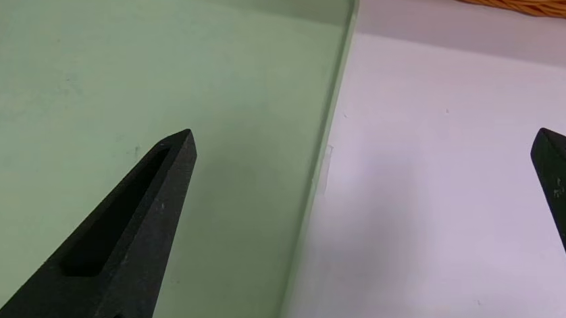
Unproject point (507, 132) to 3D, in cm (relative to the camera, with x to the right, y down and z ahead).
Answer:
(13.4, -1.6, 25.0)

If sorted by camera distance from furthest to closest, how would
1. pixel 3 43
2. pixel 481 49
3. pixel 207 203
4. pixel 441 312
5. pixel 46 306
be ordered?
pixel 3 43
pixel 481 49
pixel 207 203
pixel 441 312
pixel 46 306

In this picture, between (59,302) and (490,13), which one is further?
(490,13)

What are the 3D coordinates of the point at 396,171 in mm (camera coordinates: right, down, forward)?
(65, 7, 246)

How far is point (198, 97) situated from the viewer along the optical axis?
0.275 meters

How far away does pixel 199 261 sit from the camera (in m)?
0.235

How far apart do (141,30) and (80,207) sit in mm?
122

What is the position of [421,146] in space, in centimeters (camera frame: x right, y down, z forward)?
(8.1, -0.7, 25.1)

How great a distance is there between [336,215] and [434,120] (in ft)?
0.276

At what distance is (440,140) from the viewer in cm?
25.2

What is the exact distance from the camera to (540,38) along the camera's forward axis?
274mm

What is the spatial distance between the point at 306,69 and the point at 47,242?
17.7cm

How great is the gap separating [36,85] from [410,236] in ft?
0.805

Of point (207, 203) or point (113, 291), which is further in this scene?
point (207, 203)

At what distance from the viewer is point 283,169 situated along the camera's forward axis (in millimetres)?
251

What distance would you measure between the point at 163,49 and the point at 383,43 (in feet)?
0.466

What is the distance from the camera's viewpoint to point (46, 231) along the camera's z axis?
250mm

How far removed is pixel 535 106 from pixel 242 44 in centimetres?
18.8

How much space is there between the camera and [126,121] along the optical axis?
0.272m

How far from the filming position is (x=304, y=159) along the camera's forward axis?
0.829 ft

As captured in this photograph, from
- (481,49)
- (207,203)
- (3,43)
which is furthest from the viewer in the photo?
(3,43)

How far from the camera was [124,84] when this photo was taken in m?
0.283

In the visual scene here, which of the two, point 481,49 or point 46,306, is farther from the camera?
point 481,49
